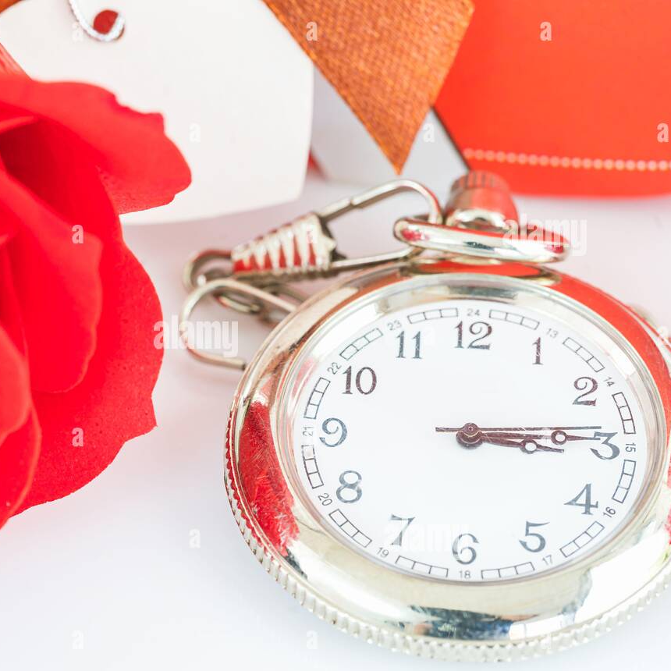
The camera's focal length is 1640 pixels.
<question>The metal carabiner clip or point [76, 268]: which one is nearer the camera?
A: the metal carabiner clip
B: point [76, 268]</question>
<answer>B: point [76, 268]</answer>
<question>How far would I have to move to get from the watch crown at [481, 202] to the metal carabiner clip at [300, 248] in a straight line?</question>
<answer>0.8 inches</answer>
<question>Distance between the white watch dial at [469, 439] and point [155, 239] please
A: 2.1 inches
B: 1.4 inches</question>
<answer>A: 2.1 inches</answer>
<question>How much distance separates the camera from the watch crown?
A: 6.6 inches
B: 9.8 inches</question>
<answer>A: 6.6 inches</answer>
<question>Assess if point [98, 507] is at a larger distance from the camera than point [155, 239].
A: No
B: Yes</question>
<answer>A: No</answer>
